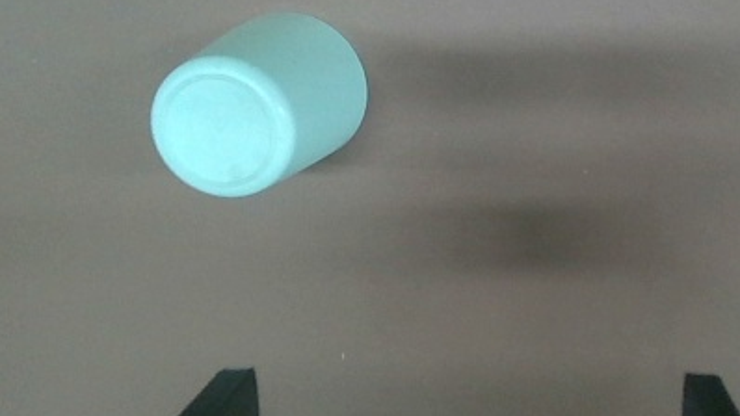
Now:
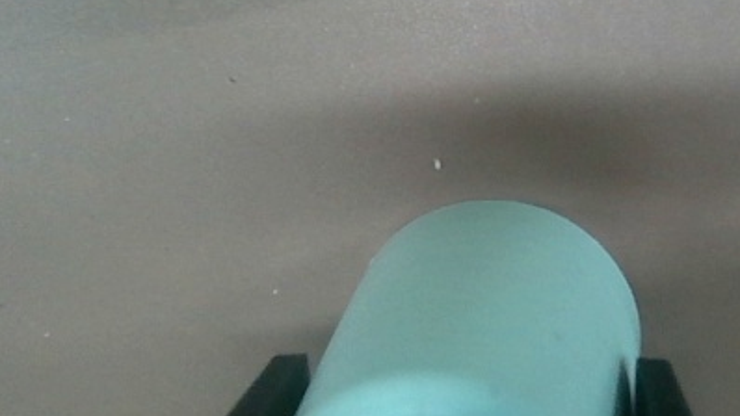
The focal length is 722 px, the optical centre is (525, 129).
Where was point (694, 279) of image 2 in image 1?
[397, 68]
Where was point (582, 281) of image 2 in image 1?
[324, 51]
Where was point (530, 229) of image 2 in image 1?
[306, 26]
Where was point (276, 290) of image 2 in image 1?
[171, 49]
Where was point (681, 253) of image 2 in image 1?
[391, 53]
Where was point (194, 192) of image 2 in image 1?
out of view
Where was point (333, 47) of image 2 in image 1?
out of view
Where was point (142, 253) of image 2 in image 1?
[94, 19]
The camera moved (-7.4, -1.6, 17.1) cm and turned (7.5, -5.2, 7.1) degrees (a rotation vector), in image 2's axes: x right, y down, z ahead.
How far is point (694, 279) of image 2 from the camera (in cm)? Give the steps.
In image 1: (397, 68)
Lens distortion: small
Without the rotation = (397, 68) rotated by (-7.5, 5.2, -7.1) degrees = (463, 175)
Shift in x = 463 - 694 = -231 px
Pixels from centre = 463 - 525 = -62 px
Depth = (focal length * move right - pixels from centre * move ahead) / shift = (722 * (-7.4) - (-62) * 17.1) / (-231) = (-5342.8 - (-1060.2)) / (-231) = -4282.6 / (-231) = 18.5 cm
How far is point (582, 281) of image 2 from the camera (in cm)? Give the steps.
In image 1: (324, 51)
Lens distortion: small
Without the rotation = (324, 51) rotated by (-7.5, 5.2, -7.1) degrees = (391, 167)
Shift in x = 391 - 582 = -191 px
Pixels from centre = 391 - 525 = -134 px
Depth = (focal length * move right - pixels from centre * move ahead) / shift = (722 * (-7.4) - (-134) * 17.1) / (-191) = (-5342.8 - (-2291.4)) / (-191) = -3051.4 / (-191) = 16.0 cm
